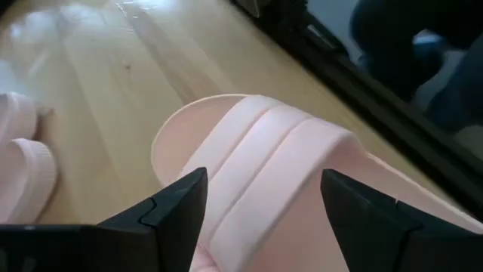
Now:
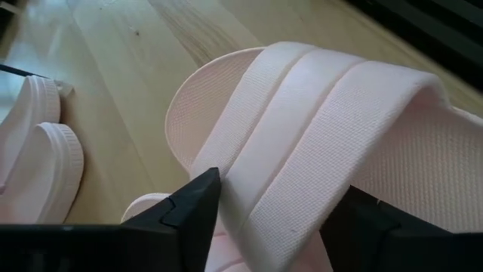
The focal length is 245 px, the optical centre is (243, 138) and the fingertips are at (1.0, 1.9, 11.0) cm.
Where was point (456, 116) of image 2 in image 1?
[368, 159]
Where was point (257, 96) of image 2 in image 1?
[232, 134]
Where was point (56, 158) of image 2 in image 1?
[28, 173]
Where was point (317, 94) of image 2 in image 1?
[276, 139]
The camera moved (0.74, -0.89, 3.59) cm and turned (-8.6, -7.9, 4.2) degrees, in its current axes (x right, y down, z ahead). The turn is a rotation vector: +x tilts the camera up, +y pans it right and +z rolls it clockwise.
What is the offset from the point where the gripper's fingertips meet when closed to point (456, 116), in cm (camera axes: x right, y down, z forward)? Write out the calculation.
In image 1: (368, 159)
Lens distortion: small
Without the rotation = (368, 159) rotated by (8.6, 7.9, -4.2) degrees = (414, 111)
Disparity in x = 414 - 456 = -42 px
Pixels from centre = 414 - 243 = 171 px
Depth = (focal length * move right - pixels from centre * move ahead) / disparity = (245 * 0.74 - 171 * 3.59) / (-42) = (181.3 - 613.89) / (-42) = -432.59 / (-42) = 10.3 cm
Right of the camera = (x - centre x) * depth / focal length = (456 - 243) * 10.3 / 245 = 9.0 cm
Down from the camera = (y - centre y) * depth / focal length = (116 - 138) * 10.3 / 245 = -0.9 cm
Offset = (right, down, depth) - fingertips = (9.0, -0.9, 10.3) - (1.0, 1.9, 11.0) = (8.0, -2.8, -0.7) cm
Between the fingers? no
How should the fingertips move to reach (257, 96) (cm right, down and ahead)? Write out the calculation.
In image 1: (232, 134)
Lens distortion: small
Without the rotation = (232, 134) rotated by (8.6, 7.9, -4.2) degrees = (264, 96)
Disparity in x = 264 - 257 = 7 px, too small to triangulate
Depth by eye ≈ 11.1 cm
Right of the camera = (x - centre x) * depth / focal length = (257 - 243) * 11.1 / 245 = 0.6 cm
Down from the camera = (y - centre y) * depth / focal length = (96 - 138) * 11.1 / 245 = -1.9 cm
Offset = (right, down, depth) - fingertips = (0.6, -1.9, 11.1) - (1.0, 1.9, 11.0) = (-0.4, -3.8, 0.1) cm
Between the fingers? no
